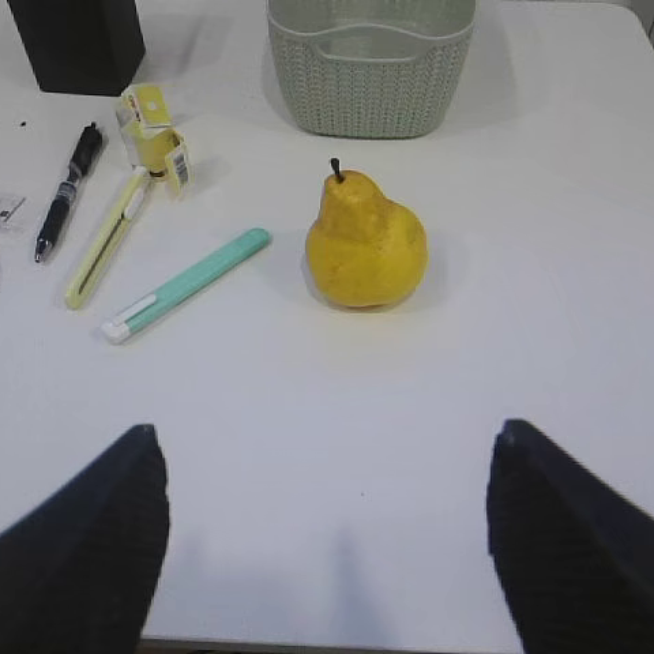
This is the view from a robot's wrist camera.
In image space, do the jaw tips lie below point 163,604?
no
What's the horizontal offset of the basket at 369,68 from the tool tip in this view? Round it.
right 4 centimeters
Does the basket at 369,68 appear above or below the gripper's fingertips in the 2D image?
above
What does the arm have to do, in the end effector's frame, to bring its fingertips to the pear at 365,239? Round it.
right 3 centimeters, then down 5 centimeters, then forward 26 centimeters
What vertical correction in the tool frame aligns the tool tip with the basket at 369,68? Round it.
up 3 centimeters
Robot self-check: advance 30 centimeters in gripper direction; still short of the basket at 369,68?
yes
